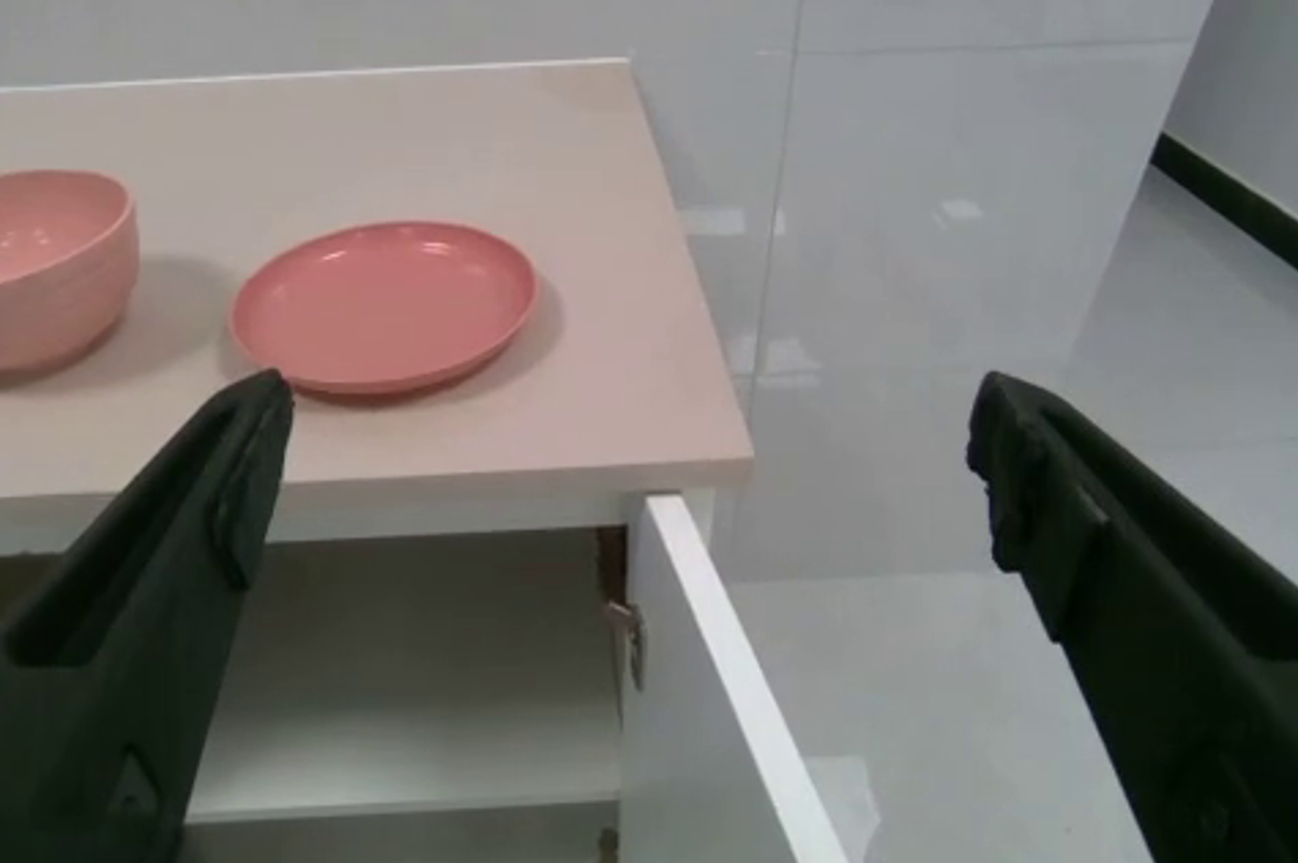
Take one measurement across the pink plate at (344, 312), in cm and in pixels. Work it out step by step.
Physical span ≈ 16.5 cm
Opposite edges: (230, 325), (537, 291)
Span in the image = sqrt((537 - 230)^2 + (325 - 291)^2) = 309 px
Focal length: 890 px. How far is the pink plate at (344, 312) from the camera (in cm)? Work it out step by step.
Depth = focal length * physical span / span in the image = 890 * 16.5 / 309 = 47.5 cm
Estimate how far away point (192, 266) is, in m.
0.543
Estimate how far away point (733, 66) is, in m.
0.878
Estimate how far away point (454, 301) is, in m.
0.505
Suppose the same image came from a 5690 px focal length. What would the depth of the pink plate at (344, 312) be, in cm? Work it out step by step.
Depth = focal length * physical span / span in the image = 5690 * 16.5 / 309 = 303.8 cm
